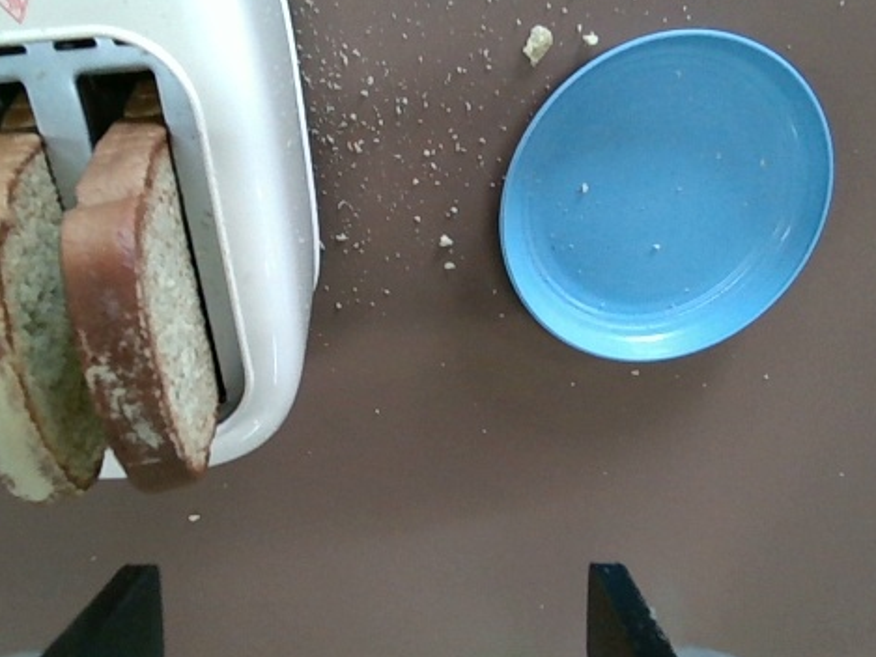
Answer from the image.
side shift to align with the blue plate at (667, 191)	156 millimetres right
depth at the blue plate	433 millimetres
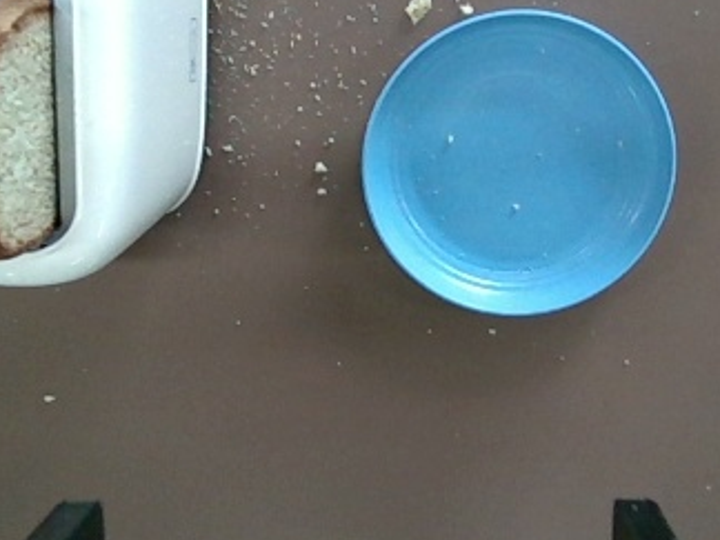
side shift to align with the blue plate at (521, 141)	77 millimetres right
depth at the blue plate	558 millimetres
